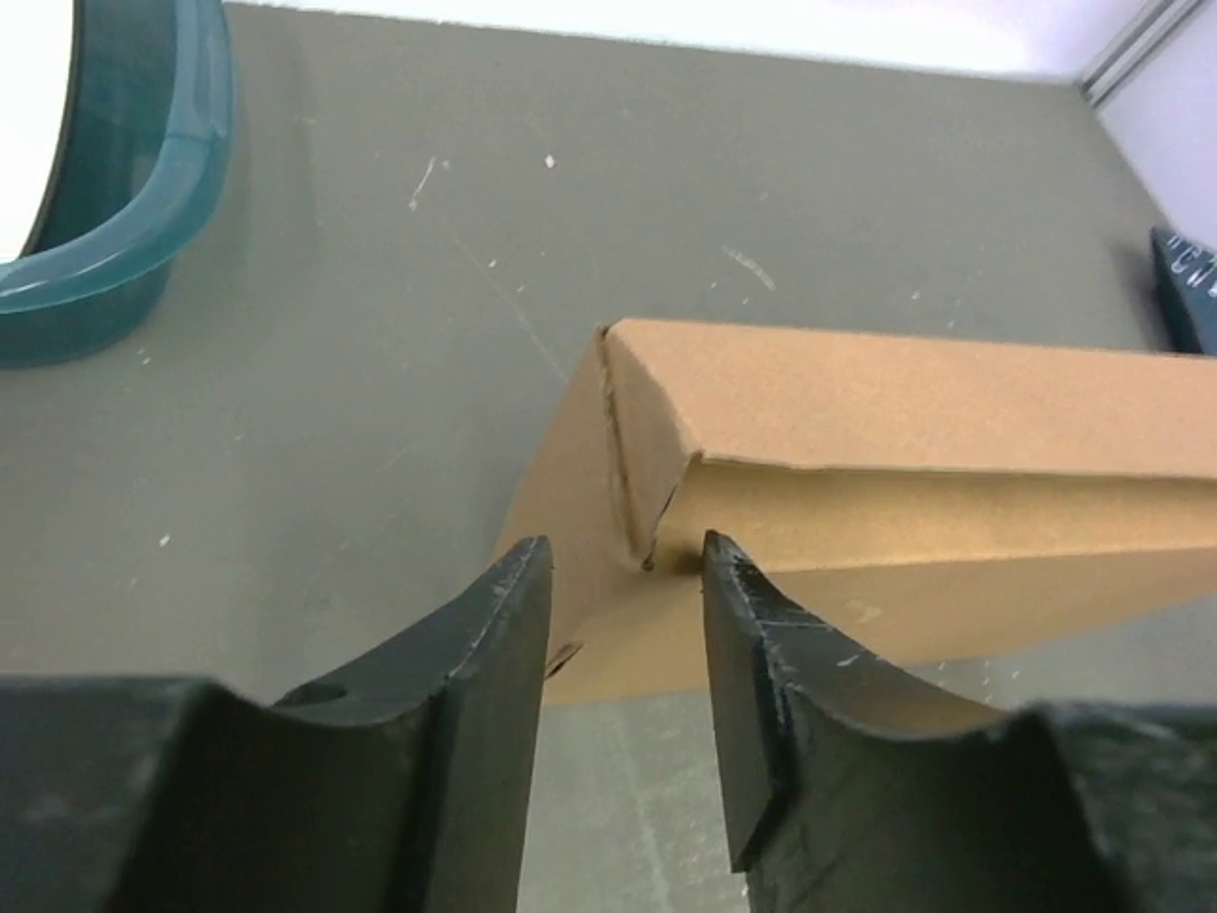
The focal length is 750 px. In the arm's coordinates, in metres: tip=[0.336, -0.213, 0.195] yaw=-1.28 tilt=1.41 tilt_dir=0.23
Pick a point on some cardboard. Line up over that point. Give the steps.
Cardboard: at (961, 499)
Where the gripper would land: (605, 575)
Error right in the image ≈ 0.087 m
Error up in the image ≈ 0.024 m
Image right, in the arm's axes = (cos(yaw), sin(yaw)) = (cos(-1.28), sin(-1.28)) = (0.287, -0.958)
Image up, in the arm's axes = (-sin(yaw), cos(yaw)) = (0.958, 0.287)
Move = error right × image right + error up × image up = 0.087 × (0.287, -0.958) + 0.024 × (0.958, 0.287) = (0.048, -0.076) m
Goal = tip + move = (0.336, -0.213) + (0.048, -0.076) = (0.384, -0.289) m
Distance to move = √(0.048² + (-0.076)²) = 0.090 m
Lined up already (within 0.02 m)? 0.090 ≥ 0.02, so no
